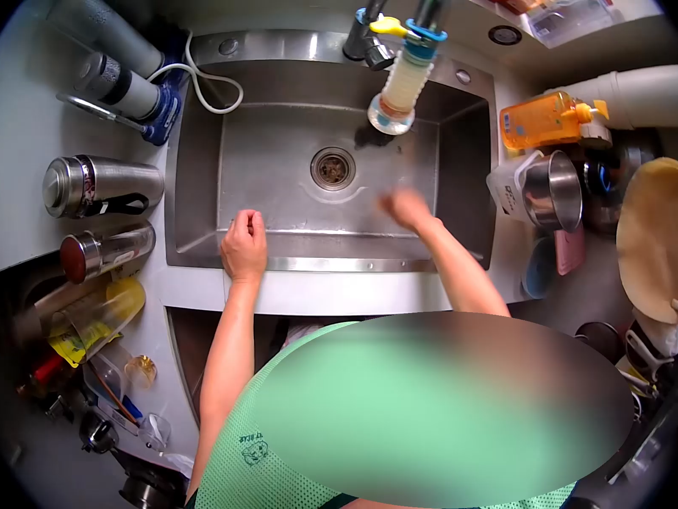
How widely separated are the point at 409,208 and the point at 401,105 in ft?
0.87

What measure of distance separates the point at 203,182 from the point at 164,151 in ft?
0.61

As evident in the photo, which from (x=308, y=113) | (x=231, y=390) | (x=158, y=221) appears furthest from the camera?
(x=308, y=113)

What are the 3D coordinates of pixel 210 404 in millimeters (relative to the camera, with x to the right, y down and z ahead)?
(-168, 198, 271)

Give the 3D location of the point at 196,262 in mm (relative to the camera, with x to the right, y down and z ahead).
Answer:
(-251, 16, 414)

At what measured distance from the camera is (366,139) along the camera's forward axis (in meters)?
0.62

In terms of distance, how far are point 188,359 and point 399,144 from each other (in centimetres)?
83.3

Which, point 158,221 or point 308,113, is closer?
point 158,221

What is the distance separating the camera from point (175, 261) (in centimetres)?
40.6

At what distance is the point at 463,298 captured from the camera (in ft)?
1.12

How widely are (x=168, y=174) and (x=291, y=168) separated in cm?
30.5

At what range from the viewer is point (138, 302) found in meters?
0.36

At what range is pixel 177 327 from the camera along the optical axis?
59.9 centimetres

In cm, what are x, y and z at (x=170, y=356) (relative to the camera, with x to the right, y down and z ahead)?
(-35.8, 22.2, 44.3)

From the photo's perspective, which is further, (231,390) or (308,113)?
(308,113)

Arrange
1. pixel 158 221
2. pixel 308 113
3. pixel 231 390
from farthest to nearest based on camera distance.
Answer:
pixel 308 113
pixel 158 221
pixel 231 390

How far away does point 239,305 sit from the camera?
1.211ft

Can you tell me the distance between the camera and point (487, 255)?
0.50m

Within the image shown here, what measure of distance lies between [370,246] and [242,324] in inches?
13.56

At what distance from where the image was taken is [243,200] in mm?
599

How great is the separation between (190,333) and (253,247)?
44.0 centimetres

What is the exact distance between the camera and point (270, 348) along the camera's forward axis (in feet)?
1.73
